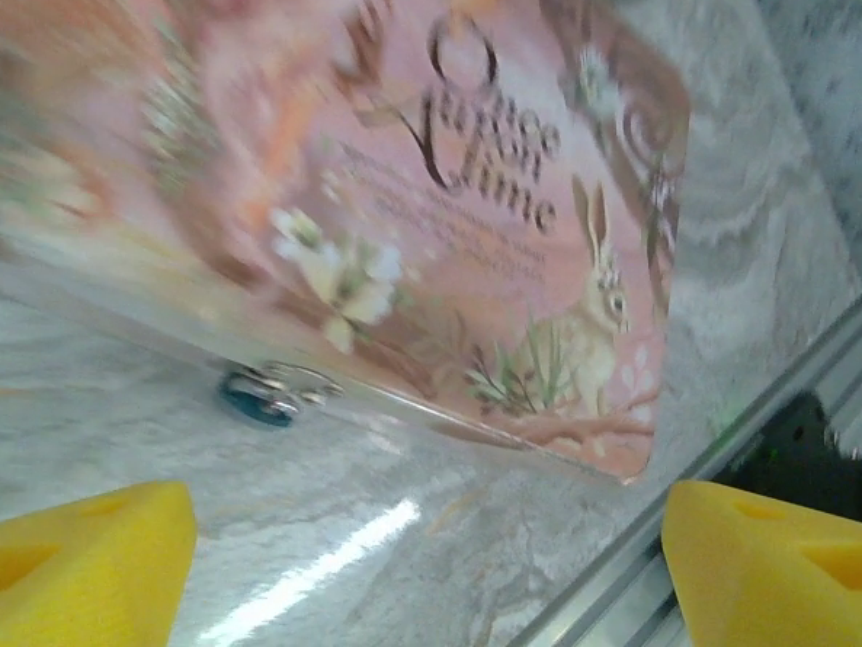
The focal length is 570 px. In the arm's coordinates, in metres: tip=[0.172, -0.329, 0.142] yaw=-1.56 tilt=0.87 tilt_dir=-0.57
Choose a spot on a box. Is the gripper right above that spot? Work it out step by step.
Box: pixel (388, 170)
Going straight down, the gripper lands at: (227, 476)
Gap right in the image ≈ 0.015 m
Gap up in the image ≈ 0.084 m
Image right, in the arm's axes = (cos(yaw), sin(yaw)) = (cos(-1.56), sin(-1.56)) = (0.011, -1.000)
Image up, in the arm's axes = (-sin(yaw), cos(yaw)) = (1.000, 0.011)
Move = gap right × image right + gap up × image up = 0.015 × (0.011, -1.000) + 0.084 × (1.000, 0.011) = (0.084, -0.014) m
New position = tip + move = (0.172, -0.329) + (0.084, -0.014) = (0.256, -0.343) m
Distance to move = √(0.084² + (-0.014)²) = 0.085 m
Lined up (within 0.02 m)? 0.085 ≥ 0.02, so no
